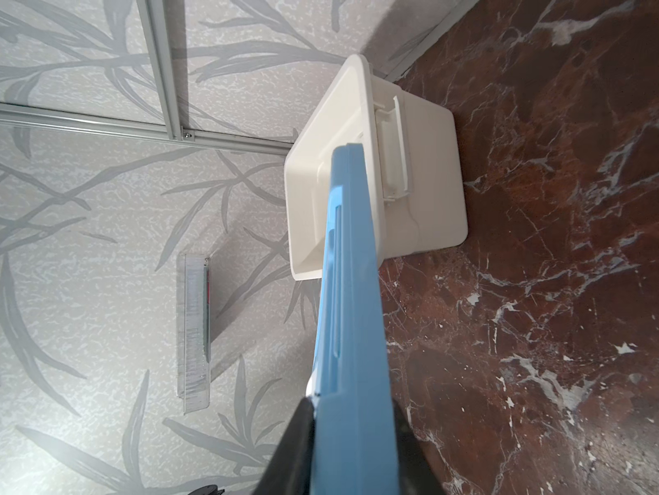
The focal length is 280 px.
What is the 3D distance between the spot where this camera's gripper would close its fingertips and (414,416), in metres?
0.494

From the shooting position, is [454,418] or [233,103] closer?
[454,418]

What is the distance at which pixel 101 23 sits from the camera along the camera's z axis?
1.467ft

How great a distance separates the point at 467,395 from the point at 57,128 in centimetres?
99.9

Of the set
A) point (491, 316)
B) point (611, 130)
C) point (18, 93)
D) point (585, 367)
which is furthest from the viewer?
point (18, 93)

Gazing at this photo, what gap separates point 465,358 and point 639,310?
0.680ft

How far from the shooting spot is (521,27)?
1.011ft

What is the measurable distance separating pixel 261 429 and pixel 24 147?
0.895 meters

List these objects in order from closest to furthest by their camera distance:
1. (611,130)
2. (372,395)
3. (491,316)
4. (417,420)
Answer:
(372,395), (611,130), (491,316), (417,420)

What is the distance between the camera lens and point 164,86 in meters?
0.537

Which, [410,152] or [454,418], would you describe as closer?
[410,152]

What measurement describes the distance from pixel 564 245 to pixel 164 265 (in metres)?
0.843

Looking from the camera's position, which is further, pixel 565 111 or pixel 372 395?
pixel 565 111

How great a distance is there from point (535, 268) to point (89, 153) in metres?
0.945

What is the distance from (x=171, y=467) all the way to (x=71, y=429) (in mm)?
249

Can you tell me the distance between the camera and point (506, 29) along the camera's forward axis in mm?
324

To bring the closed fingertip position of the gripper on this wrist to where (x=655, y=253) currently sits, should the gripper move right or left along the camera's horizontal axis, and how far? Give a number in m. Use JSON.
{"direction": "right", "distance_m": 0.268}

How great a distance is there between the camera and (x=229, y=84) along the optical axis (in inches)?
23.52

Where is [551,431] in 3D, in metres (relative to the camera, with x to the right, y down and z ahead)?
(0.247, 0.190, 0.293)

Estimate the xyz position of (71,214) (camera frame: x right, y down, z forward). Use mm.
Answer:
(-611, -73, 698)

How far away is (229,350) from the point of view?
826mm

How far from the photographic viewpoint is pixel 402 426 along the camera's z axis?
7.5 centimetres

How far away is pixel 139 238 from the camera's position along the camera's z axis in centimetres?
75.0

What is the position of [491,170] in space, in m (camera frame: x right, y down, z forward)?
(0.209, -0.092, 0.347)

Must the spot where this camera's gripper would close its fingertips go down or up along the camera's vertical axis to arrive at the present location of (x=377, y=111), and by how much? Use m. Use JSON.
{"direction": "up", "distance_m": 0.193}

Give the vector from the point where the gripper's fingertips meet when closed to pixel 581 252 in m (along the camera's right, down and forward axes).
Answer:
(0.248, -0.046, 0.170)

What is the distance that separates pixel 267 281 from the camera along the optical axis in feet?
2.874
